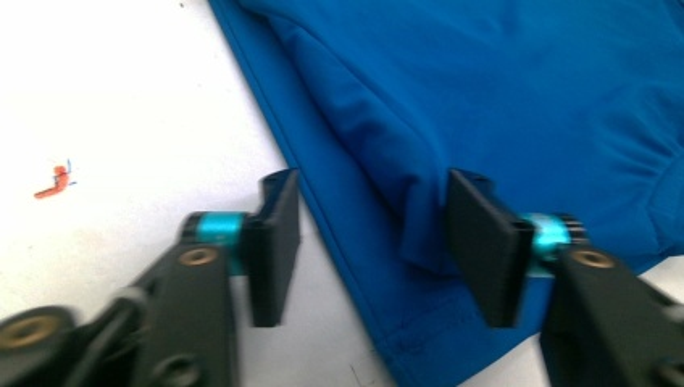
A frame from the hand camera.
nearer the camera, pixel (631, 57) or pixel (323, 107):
Pixel (323, 107).
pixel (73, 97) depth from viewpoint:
5 inches.
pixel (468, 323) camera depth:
4 inches.
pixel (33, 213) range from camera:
4 inches.
